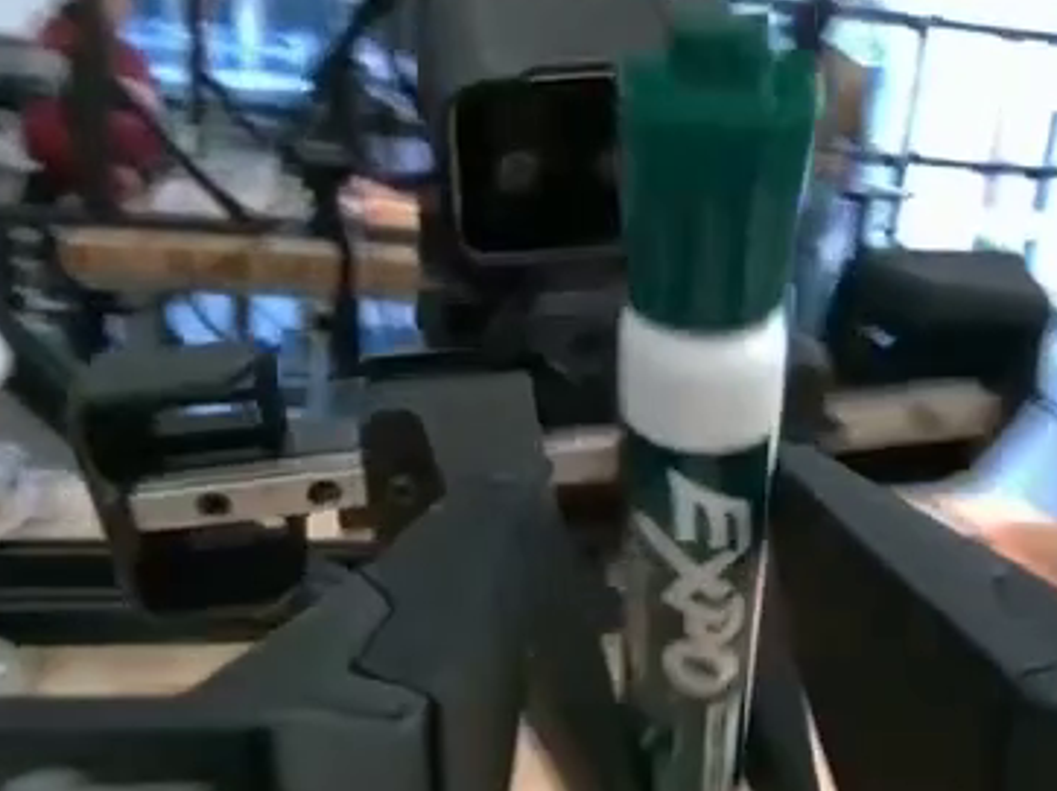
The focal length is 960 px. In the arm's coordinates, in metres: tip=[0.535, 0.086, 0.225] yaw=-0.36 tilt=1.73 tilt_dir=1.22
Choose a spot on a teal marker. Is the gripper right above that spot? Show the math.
Teal marker: pixel (719, 97)
Spot straight below the gripper: (659, 609)
Error right in the picture: about -0.001 m
Error up in the picture: about -0.024 m (measured parallel to the ground, though from here the point appears above the landing spot)
Picture right, in the arm's axes = (cos(yaw), sin(yaw)) = (cos(-0.36), sin(-0.36)) = (0.936, -0.352)
Picture up, in the arm's axes = (-sin(yaw), cos(yaw)) = (0.352, 0.936)
Move = error right * picture right + error up * picture up = -0.001 * (0.936, -0.352) + (-0.024) * (0.352, 0.936) = (-0.009, -0.022) m
Target = tip + move = (0.535, 0.086) + (-0.009, -0.022) = (0.526, 0.064) m
Distance to move = sqrt((-0.009)^2 + (-0.022)^2) = 0.024 m
Lined up (within 0.02 m)? 0.024 >= 0.02, so no
